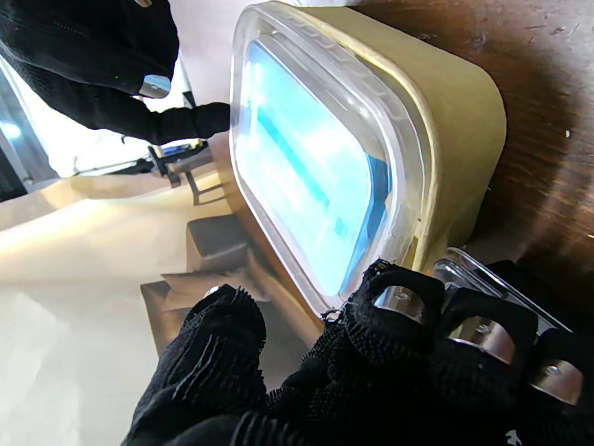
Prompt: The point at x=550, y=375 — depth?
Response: 3.1 inches

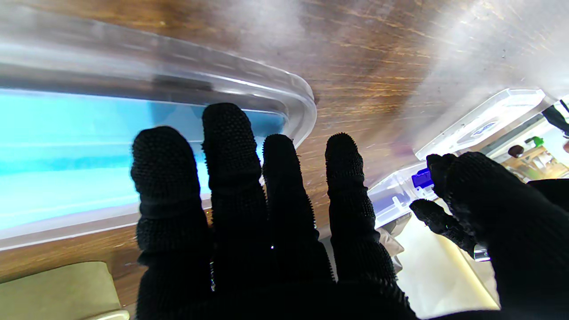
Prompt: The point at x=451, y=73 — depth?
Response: 7.2 inches

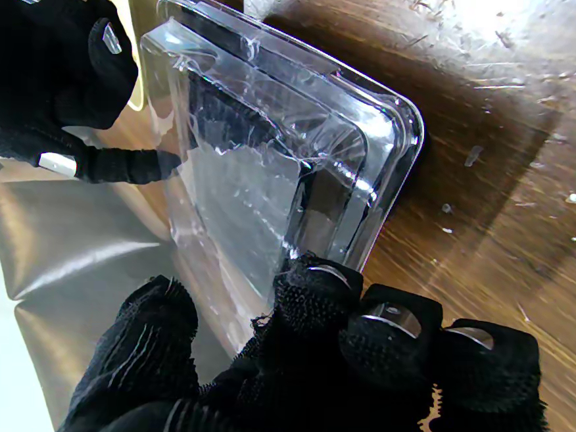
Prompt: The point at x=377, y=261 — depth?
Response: 7.3 inches

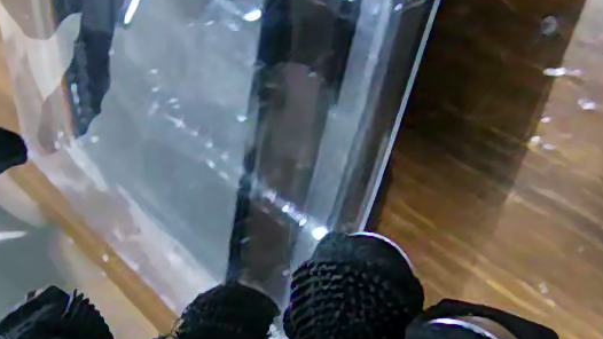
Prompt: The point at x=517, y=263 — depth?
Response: 6.4 inches

